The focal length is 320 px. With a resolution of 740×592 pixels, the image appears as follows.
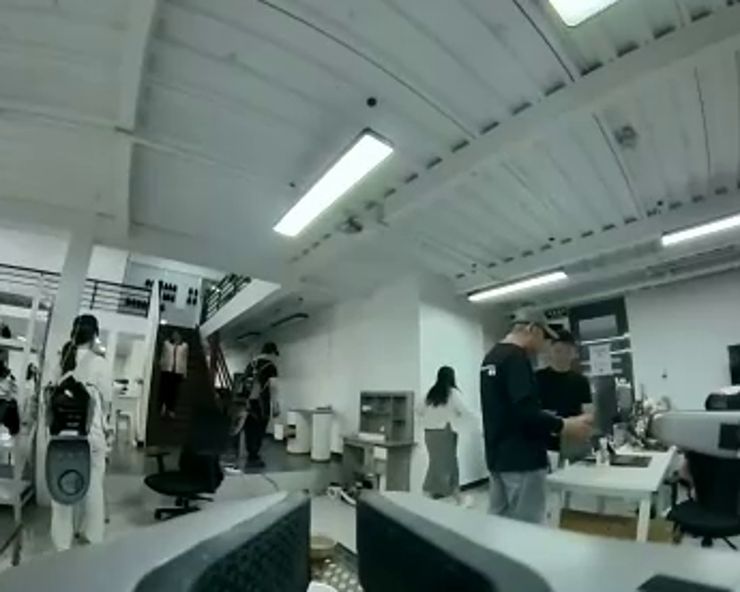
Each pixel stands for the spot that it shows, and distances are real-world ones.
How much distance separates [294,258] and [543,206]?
110.16 inches

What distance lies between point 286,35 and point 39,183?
2.67 metres

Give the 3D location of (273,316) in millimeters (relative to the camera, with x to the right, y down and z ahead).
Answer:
(-1788, 366, 5836)

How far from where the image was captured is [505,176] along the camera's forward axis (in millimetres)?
2524

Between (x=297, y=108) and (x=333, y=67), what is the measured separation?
37.6 centimetres

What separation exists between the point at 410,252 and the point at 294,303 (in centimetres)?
246.7

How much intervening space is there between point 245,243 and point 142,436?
333.6cm

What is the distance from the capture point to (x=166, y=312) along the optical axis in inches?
261.51

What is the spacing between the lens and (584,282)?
4432 mm

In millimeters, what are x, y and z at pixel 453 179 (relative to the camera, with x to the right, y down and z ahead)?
(602, -837, 2281)

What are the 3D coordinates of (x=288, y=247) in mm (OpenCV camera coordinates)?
(-942, -576, 3712)

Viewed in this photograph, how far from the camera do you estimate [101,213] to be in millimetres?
2687

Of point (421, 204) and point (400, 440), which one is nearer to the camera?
point (421, 204)

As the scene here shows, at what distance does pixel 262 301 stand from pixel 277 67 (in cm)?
360.3

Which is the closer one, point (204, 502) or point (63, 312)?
point (63, 312)

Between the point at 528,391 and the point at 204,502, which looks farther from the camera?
the point at 204,502

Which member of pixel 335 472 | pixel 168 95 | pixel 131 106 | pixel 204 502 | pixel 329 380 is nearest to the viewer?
pixel 131 106

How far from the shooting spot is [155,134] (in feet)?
6.28

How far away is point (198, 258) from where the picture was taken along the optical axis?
333.6 cm

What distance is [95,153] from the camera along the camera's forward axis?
1.94 m

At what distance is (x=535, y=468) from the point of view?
1.43 meters

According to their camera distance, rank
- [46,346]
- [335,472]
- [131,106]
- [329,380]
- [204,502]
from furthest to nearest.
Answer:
[329,380], [335,472], [204,502], [46,346], [131,106]

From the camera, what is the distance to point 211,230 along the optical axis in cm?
326.9
